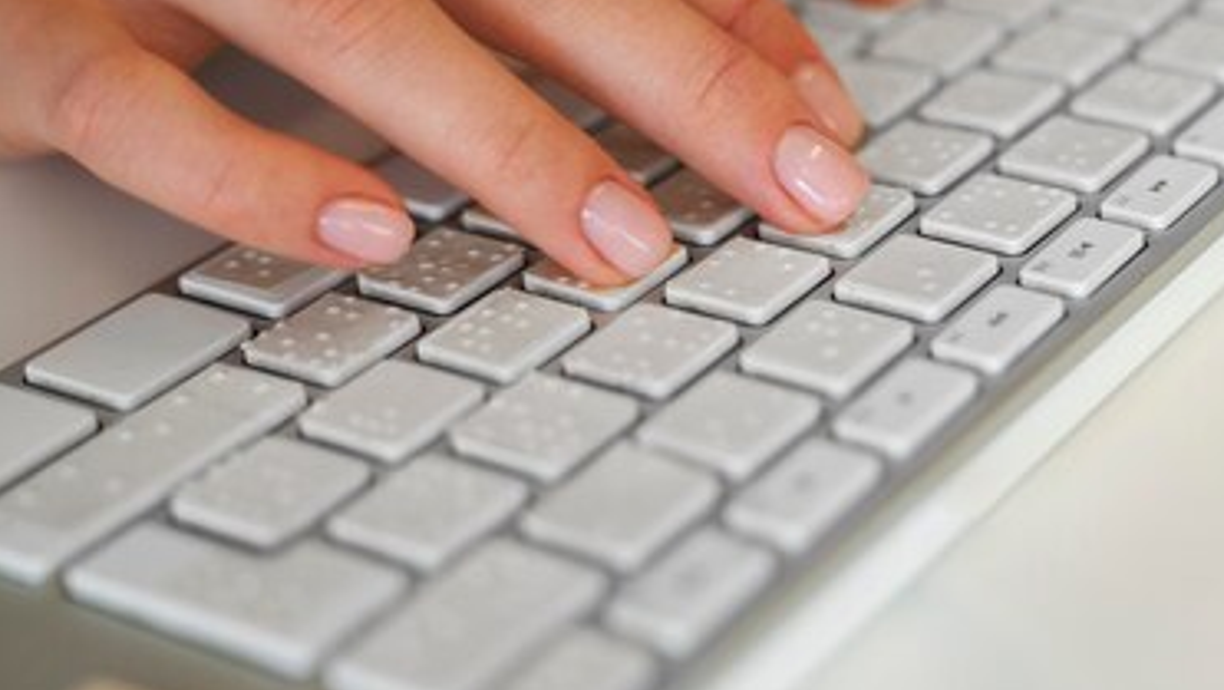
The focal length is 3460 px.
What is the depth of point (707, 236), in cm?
37.8
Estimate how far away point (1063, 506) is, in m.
0.358
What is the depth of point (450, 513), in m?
0.333
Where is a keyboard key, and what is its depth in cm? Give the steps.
Pixel: (235, 595)
Edges: (67, 576), (384, 609)
Size in the image = sqrt((384 - 67)^2 + (609 - 576)^2) = 319 px
Real size: about 3.0 cm
Distance = focal length * real size / size in the image = 3460 * 3.0 / 319 = 32.5 cm
